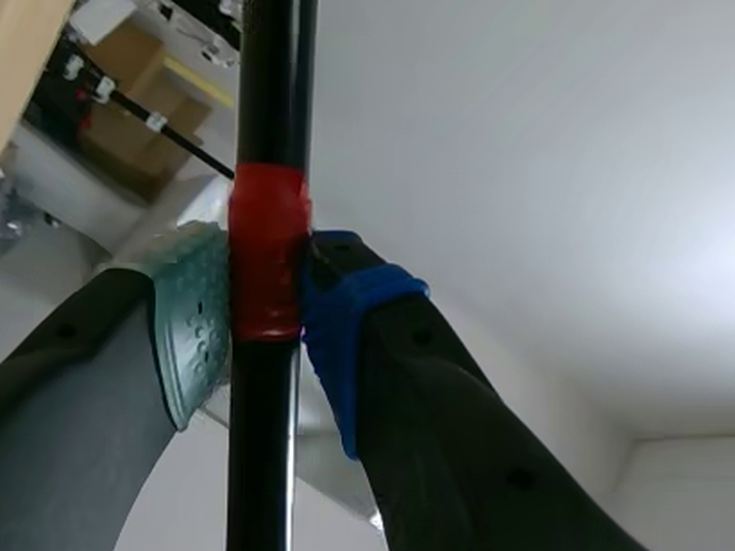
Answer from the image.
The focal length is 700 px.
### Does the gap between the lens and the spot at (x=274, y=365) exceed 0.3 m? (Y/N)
N

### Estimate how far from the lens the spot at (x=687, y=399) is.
2.45 m.

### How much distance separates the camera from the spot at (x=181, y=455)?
The camera is 2.31 m from the spot at (x=181, y=455).

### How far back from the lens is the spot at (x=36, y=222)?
Depth: 2.22 m.

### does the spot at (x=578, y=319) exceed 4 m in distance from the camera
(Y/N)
N

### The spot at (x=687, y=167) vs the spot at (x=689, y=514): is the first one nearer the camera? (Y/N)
Y

